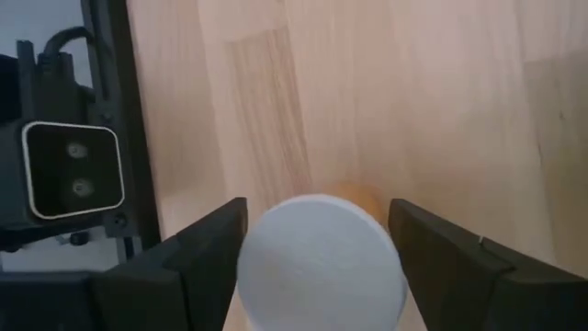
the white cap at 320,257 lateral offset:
0.004 m left
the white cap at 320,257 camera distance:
0.075 m
